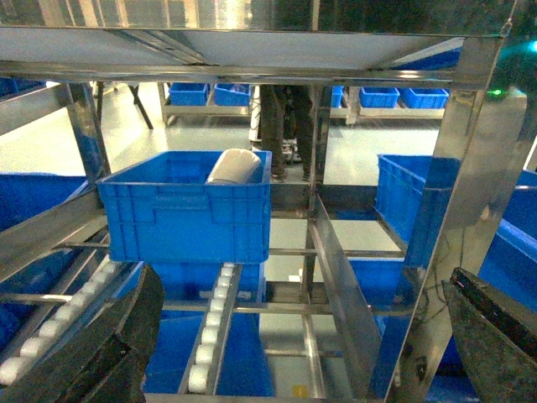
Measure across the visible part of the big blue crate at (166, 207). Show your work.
Real span ≈ 30.8 cm
Opposite edges: (105, 207), (270, 207)
Apparent span = 270 - 105 = 165 px
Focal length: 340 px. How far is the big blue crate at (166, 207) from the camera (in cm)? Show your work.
Depth = focal length · real span / apparent span = 340 · 30.8 / 165 = 63.5 cm
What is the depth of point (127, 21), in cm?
17.1
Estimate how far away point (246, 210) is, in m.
0.625
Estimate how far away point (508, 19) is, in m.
0.164
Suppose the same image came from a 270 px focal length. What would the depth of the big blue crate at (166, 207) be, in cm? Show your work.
Depth = focal length · real span / apparent span = 270 · 30.8 / 165 = 50.4 cm
